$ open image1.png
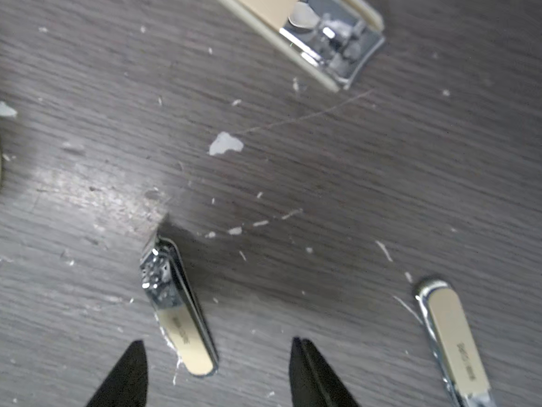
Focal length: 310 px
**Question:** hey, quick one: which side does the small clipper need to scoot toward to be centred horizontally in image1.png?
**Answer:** right

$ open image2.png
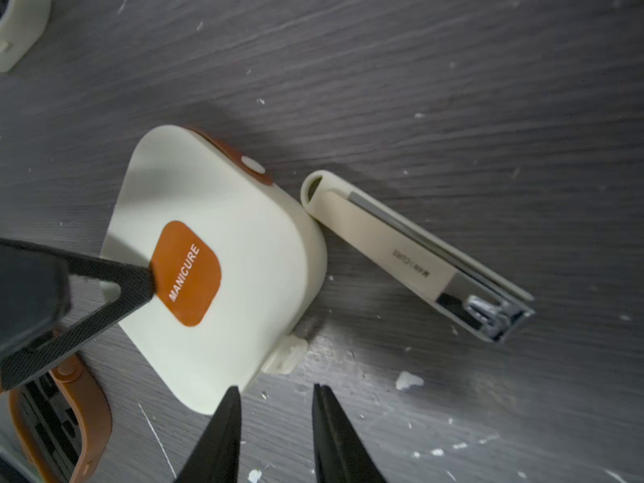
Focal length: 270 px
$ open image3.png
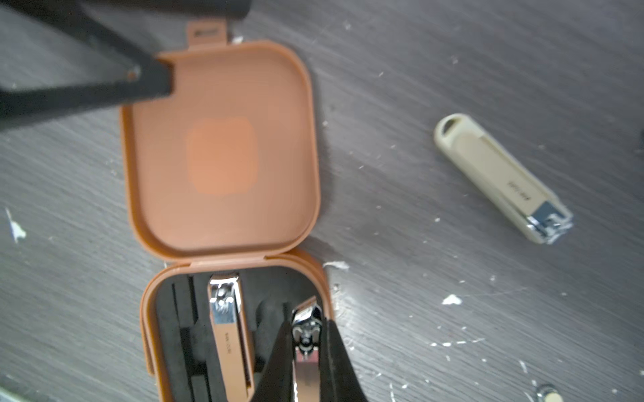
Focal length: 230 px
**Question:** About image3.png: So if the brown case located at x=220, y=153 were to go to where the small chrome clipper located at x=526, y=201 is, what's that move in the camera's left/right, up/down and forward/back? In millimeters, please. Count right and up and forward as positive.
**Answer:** (165, -26, -10)

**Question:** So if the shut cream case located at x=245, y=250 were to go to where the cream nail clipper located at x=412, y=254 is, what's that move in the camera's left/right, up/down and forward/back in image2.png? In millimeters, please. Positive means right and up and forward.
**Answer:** (61, -1, -12)

